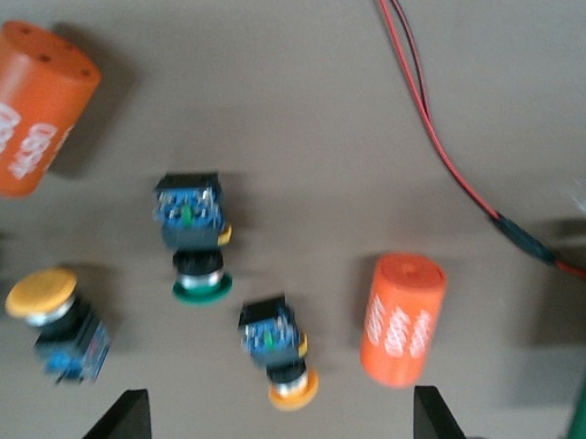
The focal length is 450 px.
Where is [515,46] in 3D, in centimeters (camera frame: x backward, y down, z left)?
(-24.4, -9.6, -12.4)

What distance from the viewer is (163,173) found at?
28.0 centimetres

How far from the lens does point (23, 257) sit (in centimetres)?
30.9

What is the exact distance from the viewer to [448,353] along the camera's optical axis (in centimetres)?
34.9

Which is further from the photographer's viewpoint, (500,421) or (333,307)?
(500,421)

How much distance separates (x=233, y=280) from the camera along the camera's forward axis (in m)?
0.318

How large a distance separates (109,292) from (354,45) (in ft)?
0.768

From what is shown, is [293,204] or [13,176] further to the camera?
[293,204]

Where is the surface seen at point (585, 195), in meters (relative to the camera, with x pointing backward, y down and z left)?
(-0.284, -0.016, -0.192)

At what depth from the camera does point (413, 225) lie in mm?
296

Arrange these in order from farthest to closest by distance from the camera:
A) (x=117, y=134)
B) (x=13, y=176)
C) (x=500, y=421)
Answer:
(x=500, y=421)
(x=117, y=134)
(x=13, y=176)

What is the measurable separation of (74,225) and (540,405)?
0.400m

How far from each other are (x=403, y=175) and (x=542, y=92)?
3.66 inches

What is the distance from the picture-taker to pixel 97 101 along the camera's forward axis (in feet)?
0.855

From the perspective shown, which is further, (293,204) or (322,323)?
(322,323)

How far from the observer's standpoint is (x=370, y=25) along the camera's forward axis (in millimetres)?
240

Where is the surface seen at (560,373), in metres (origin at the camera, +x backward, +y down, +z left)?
(-0.358, 0.129, -0.223)

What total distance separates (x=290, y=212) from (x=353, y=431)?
224mm

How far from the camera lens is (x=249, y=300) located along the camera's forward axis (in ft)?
1.069

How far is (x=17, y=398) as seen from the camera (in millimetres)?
369

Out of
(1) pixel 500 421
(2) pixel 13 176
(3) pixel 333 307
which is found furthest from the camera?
(1) pixel 500 421

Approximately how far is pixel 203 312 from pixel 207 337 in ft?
0.077

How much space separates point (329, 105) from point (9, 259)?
0.239 metres
